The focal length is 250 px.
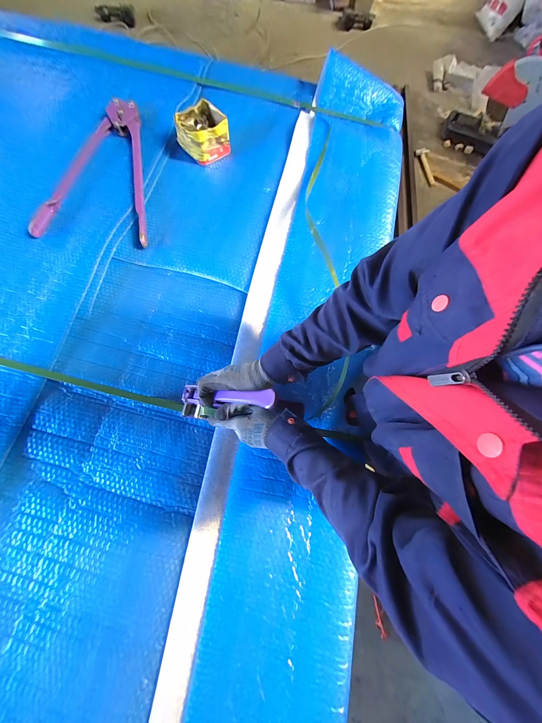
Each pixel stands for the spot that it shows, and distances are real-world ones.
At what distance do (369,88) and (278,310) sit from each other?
822 millimetres

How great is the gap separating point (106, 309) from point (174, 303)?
0.521 ft

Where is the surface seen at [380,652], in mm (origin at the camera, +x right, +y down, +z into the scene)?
(449, 1196, 1032)

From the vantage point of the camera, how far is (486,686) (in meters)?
0.168

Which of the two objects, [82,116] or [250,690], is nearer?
[250,690]

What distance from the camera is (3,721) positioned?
1.258ft

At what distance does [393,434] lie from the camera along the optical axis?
0.987ft

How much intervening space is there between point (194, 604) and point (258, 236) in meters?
0.793

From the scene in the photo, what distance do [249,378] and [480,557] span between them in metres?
0.335

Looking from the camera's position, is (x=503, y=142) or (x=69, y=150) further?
(x=69, y=150)

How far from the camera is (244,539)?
0.471 metres

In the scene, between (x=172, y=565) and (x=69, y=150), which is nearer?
(x=172, y=565)

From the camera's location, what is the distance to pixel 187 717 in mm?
396

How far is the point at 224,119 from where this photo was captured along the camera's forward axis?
70.0 cm

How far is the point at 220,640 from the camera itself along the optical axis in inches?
16.77

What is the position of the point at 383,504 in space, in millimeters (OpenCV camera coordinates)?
(127, 162, 284)

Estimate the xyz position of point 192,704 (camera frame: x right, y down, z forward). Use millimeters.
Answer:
(-126, 547, 401)

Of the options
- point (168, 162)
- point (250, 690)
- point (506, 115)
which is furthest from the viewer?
point (506, 115)

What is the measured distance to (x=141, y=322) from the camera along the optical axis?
603mm

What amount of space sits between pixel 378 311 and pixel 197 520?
480 millimetres

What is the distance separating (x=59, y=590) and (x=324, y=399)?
0.587m

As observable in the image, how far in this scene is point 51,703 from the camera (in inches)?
15.31

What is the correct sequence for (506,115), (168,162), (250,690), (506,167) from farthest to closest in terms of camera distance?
(506,115) → (168,162) → (250,690) → (506,167)
